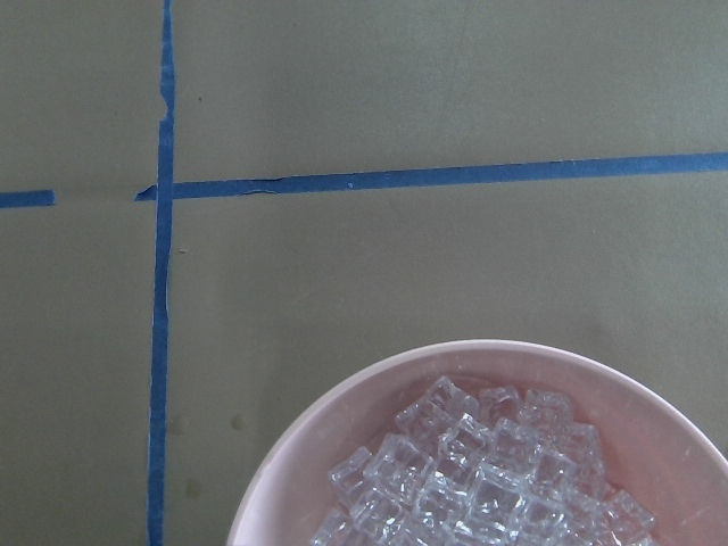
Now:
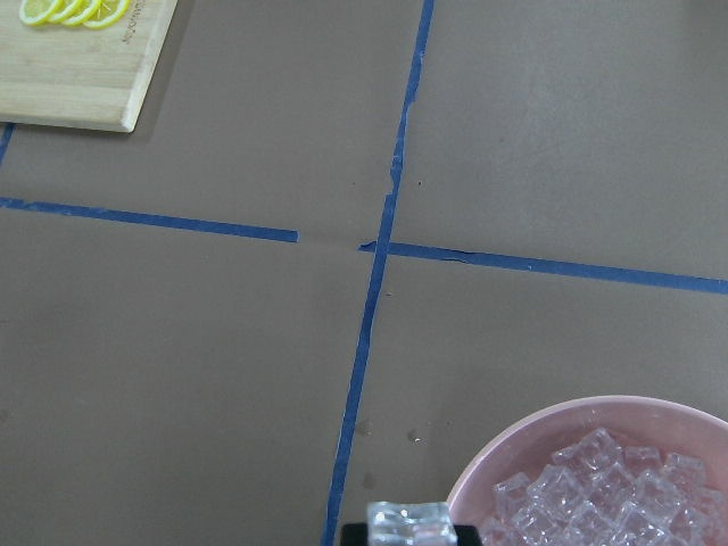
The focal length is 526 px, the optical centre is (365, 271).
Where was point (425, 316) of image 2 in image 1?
[232, 271]
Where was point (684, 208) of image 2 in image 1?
[524, 78]
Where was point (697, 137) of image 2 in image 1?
out of view
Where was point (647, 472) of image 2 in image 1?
[503, 421]
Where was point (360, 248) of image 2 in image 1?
[136, 198]
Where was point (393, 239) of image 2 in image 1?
[176, 178]
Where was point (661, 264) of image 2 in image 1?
[505, 153]
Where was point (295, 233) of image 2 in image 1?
[50, 193]
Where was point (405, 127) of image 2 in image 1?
[170, 27]
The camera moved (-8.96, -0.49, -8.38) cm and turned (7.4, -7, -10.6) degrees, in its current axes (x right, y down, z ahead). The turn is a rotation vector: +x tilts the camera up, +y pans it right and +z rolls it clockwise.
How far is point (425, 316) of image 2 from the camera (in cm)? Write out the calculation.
Same point in image 1: (232, 271)
Lens distortion: small
Without the rotation = (232, 271) rotated by (-7.4, 7, 10.6) degrees = (294, 320)
Parallax in x = 294 − 425 = -131 px
Pixels from centre = 294 − 365 = -71 px
Depth = (focal length × move right − pixels from centre × move ahead) / parallax = (526 × (-8.96) − (-71) × (-8.38)) / (-131) = (-4712.96 − 594.98) / (-131) = -5307.94 / (-131) = 40.5 cm
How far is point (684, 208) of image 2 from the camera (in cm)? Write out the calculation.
Same point in image 1: (524, 78)
Lens distortion: small
Without the rotation = (524, 78) rotated by (-7.4, 7, 10.6) degrees = (618, 183)
Parallax in x = 618 − 684 = -66 px
Pixels from centre = 618 − 365 = 253 px
Depth = (focal length × move right − pixels from centre × move ahead) / parallax = (526 × (-8.96) − 253 × (-8.38)) / (-66) = (-4712.96 − (-2120.14)) / (-66) = -2592.82 / (-66) = 39.3 cm
